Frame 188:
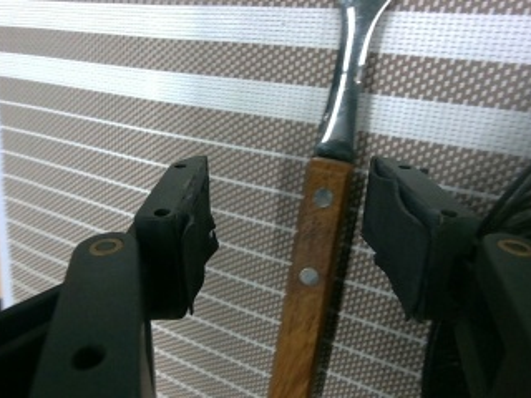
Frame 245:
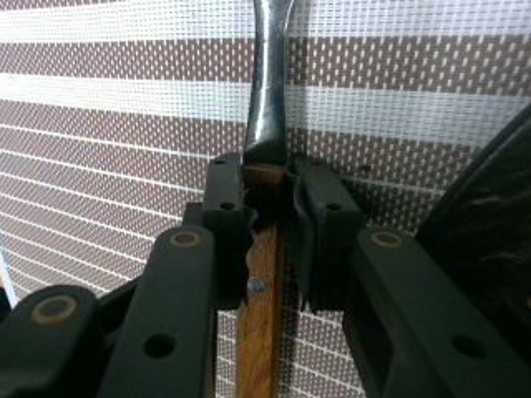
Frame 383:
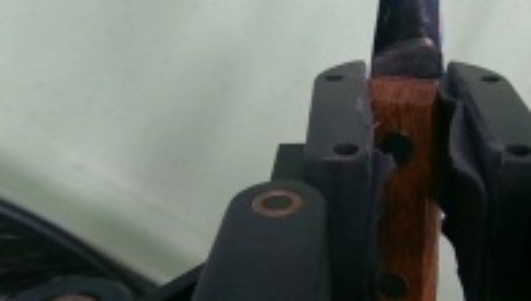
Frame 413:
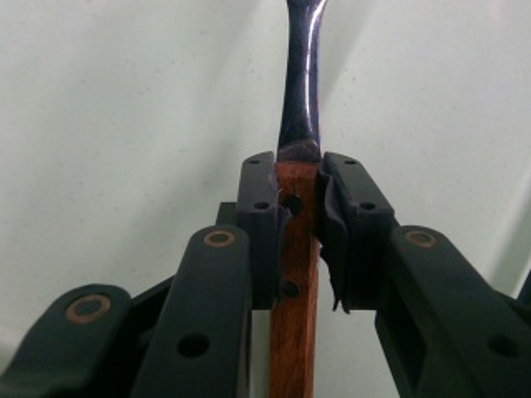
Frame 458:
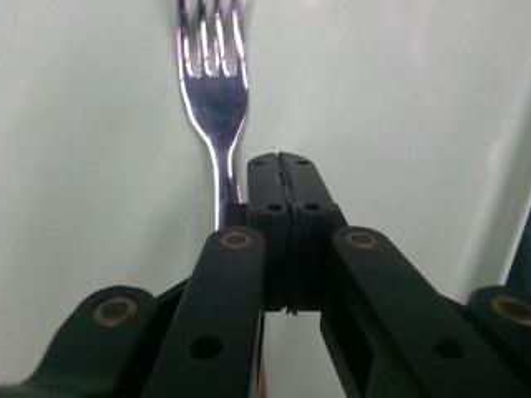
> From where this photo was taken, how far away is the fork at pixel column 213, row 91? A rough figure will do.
13 cm.
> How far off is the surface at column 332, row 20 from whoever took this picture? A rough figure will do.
14 cm.
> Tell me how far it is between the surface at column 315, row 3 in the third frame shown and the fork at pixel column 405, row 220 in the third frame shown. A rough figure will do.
9 cm.
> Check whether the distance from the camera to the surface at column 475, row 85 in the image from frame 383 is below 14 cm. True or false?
True.
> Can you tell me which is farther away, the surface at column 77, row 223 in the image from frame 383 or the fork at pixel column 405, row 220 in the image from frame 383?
The surface at column 77, row 223 in the image from frame 383.
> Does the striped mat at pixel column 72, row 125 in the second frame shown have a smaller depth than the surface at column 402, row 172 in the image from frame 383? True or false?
False.
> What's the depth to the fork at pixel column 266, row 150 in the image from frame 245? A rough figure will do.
9 cm.
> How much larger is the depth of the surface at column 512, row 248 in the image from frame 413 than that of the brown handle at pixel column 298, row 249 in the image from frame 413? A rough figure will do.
6 cm.
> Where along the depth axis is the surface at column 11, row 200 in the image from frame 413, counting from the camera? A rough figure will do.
11 cm.
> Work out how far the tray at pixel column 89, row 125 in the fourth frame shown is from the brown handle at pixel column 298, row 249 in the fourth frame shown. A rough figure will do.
8 cm.
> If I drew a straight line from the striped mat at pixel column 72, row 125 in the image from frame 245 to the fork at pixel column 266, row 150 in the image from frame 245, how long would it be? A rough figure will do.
9 cm.
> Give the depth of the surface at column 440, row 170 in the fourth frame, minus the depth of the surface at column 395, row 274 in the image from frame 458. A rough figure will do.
8 cm.
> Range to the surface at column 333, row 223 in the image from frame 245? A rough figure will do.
7 cm.
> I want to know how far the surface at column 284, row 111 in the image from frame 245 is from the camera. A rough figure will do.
10 cm.
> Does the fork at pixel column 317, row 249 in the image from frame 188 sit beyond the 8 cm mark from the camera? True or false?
True.
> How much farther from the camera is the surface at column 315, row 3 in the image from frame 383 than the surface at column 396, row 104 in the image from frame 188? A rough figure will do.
6 cm.
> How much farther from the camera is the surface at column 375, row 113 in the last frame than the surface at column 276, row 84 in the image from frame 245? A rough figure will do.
5 cm.
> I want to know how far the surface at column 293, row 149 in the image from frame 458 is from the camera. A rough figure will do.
14 cm.
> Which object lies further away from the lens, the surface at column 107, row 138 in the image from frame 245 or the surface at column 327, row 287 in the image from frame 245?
The surface at column 107, row 138 in the image from frame 245.
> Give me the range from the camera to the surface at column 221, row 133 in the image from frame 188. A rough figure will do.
13 cm.
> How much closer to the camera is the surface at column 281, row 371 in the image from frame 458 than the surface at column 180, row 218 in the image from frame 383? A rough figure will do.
3 cm.
